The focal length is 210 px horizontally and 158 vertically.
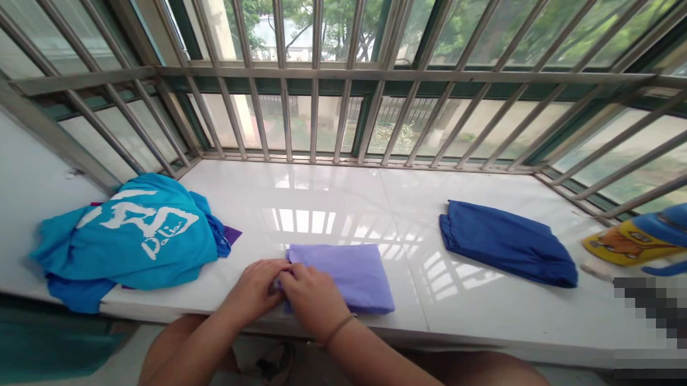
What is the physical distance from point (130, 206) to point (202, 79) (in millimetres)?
565

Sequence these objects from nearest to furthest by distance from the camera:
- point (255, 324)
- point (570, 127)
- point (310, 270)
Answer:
1. point (310, 270)
2. point (255, 324)
3. point (570, 127)

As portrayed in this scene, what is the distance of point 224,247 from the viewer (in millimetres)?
492

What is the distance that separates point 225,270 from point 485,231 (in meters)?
0.690

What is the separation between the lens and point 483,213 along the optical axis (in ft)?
2.265

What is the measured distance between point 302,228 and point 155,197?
1.040 meters

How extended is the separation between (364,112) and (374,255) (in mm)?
644

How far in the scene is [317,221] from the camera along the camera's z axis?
1322 millimetres

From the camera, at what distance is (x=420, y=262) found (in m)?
1.280

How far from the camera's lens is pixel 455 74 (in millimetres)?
615

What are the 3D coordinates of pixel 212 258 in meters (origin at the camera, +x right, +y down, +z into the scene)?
(-0.320, 0.211, 0.464)

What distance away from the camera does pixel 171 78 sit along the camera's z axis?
57.2 cm

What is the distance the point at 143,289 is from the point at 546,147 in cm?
141.2

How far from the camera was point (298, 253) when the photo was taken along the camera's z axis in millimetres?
499

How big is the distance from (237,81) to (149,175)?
1.659 feet

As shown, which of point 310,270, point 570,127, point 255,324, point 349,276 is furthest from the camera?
point 570,127

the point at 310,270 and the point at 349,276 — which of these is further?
the point at 349,276

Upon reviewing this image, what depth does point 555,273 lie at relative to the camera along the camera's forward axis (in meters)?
0.555

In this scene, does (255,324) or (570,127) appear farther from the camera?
(570,127)

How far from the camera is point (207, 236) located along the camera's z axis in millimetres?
471

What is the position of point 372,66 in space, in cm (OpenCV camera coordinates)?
(7.8, -47.9, 58.9)

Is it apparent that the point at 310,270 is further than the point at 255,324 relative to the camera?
No

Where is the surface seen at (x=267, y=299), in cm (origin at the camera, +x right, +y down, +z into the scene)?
(-14.8, 26.8, 38.7)
